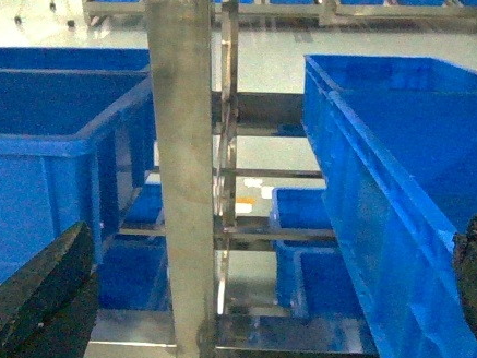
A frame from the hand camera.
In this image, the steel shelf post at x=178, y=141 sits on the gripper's left.
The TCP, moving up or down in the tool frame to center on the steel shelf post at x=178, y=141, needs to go 8.2 cm down.
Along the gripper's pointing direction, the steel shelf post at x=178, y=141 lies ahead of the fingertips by 17.9 cm.
